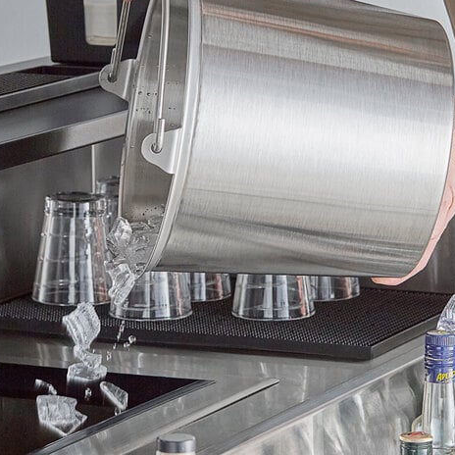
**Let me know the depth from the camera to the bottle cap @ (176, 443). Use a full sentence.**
The z-distance from the camera to the bottle cap @ (176, 443) is 1.61 metres.

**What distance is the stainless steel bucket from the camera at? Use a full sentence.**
The estimated depth of the stainless steel bucket from the camera is 1.59 metres.

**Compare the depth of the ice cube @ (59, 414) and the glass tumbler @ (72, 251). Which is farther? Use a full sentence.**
Seen from the camera, of the ice cube @ (59, 414) and the glass tumbler @ (72, 251) the further one is the glass tumbler.

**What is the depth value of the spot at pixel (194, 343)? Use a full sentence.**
The spot at pixel (194, 343) is at a depth of 2.08 metres.

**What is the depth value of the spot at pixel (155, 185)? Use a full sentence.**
Looking through the camera, the spot at pixel (155, 185) is about 1.78 metres away.

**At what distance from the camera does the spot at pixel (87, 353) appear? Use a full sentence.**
In camera coordinates, the spot at pixel (87, 353) has a depth of 2.02 metres.

